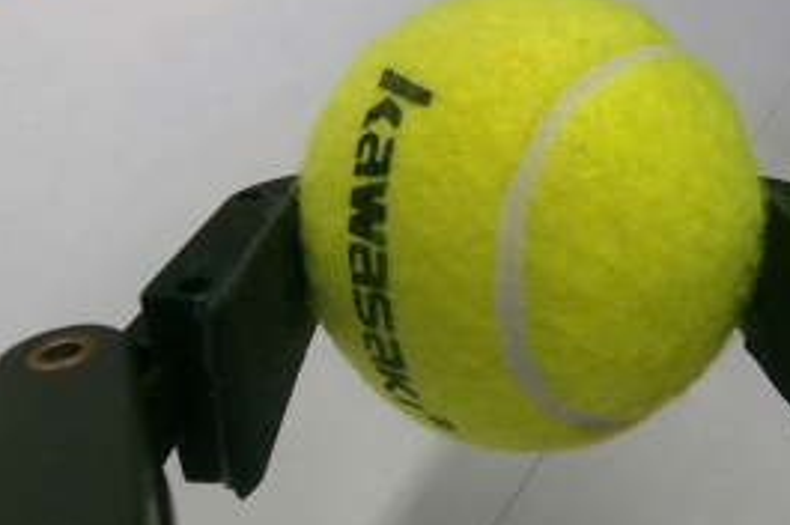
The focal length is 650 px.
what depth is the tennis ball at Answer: Depth: 2.5 inches.
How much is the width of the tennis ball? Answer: 2.2 inches or so.
